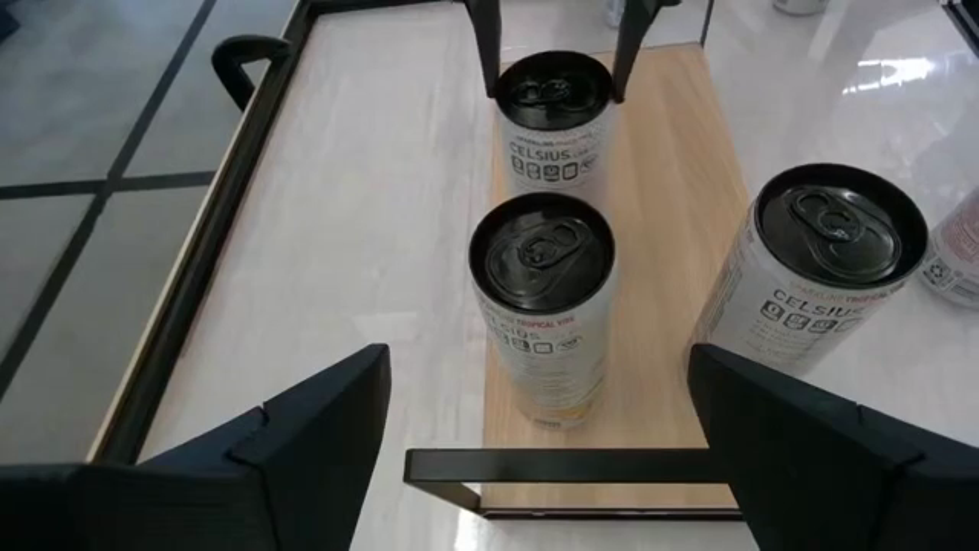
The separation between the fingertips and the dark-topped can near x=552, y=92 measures 15.6 cm.
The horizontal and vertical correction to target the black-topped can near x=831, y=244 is 10.9 cm right and 0.8 cm up.
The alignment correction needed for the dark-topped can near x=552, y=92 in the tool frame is 1.6 cm right and 5.9 cm up.
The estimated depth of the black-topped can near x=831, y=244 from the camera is 17.4 cm.
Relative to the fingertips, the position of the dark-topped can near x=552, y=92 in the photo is higher.
